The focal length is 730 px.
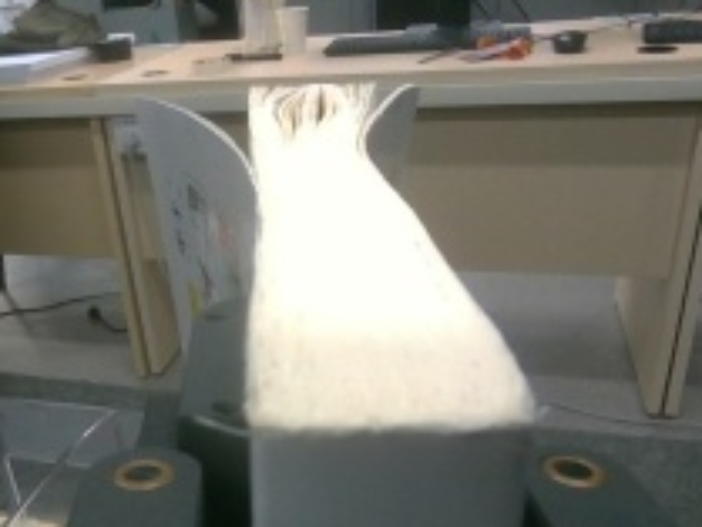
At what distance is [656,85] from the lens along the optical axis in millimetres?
1338

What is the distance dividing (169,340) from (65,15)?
0.88 m

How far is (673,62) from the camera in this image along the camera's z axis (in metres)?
1.34

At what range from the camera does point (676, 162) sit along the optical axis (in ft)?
4.65

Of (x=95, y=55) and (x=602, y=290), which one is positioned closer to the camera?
(x=95, y=55)

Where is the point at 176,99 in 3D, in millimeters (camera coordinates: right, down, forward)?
(-362, -338, 1490)

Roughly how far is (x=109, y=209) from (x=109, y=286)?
2.390 feet

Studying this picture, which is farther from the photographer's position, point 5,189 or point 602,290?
point 602,290

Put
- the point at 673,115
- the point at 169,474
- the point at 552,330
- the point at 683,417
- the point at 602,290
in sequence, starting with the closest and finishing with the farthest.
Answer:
the point at 169,474, the point at 673,115, the point at 683,417, the point at 552,330, the point at 602,290

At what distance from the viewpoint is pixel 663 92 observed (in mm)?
1341

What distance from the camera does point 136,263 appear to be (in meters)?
1.69

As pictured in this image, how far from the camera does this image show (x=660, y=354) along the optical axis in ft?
5.28

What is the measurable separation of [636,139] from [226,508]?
1446 mm

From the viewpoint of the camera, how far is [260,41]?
5.681 feet

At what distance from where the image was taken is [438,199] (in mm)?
1513

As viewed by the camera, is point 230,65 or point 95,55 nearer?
point 230,65

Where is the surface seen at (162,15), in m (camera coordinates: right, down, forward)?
(-1.248, -1.637, 4.784)

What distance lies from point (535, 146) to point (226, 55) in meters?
0.75

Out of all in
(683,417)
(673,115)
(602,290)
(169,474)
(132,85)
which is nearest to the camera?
(169,474)

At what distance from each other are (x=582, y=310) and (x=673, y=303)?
1.839ft

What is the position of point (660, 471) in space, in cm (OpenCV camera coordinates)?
(59.5, 40.9, 149.2)

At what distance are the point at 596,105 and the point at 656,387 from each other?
2.092 feet

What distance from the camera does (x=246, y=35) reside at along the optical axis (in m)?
1.73
